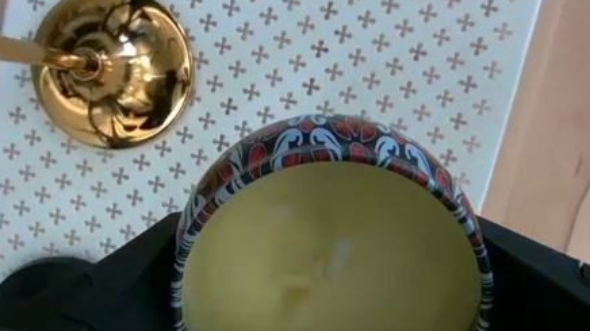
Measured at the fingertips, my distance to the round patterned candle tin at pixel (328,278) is 2.2 cm.
